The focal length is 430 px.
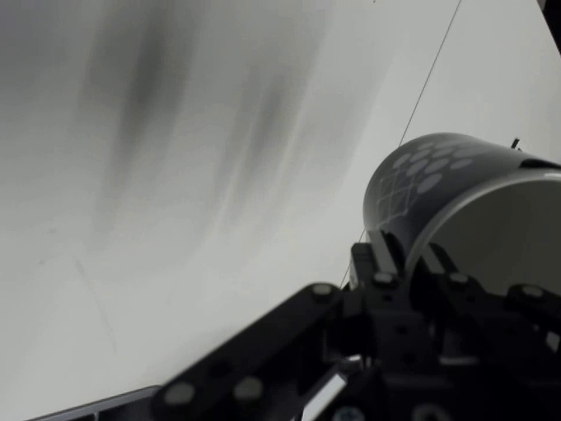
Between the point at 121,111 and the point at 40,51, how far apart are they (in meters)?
0.041

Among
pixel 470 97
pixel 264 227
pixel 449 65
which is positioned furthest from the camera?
pixel 470 97

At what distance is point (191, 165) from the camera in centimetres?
25.1

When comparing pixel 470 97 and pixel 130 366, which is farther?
pixel 470 97

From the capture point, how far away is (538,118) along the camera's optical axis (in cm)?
63.5

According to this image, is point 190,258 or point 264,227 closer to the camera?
point 190,258

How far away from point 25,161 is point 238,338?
146mm

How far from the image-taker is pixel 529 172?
132mm

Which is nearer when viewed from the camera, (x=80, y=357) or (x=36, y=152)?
(x=36, y=152)

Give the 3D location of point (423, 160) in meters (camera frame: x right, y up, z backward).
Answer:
(0.060, 0.021, -0.175)

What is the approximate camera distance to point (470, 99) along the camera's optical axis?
454 mm

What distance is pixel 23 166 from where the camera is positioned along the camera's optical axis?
0.195 m

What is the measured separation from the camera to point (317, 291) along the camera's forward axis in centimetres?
11.8

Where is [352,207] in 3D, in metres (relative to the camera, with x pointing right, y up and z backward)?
(0.064, 0.002, -0.380)

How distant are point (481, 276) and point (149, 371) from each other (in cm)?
21.9

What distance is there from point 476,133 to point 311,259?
0.927 feet

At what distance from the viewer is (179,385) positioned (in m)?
0.088

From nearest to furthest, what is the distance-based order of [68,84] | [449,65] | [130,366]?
[68,84] → [130,366] → [449,65]

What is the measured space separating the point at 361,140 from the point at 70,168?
0.721ft

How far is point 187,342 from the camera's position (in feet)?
1.006

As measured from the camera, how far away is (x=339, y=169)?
34.6cm

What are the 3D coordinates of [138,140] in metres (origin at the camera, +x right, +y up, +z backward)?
(-0.072, 0.035, -0.224)
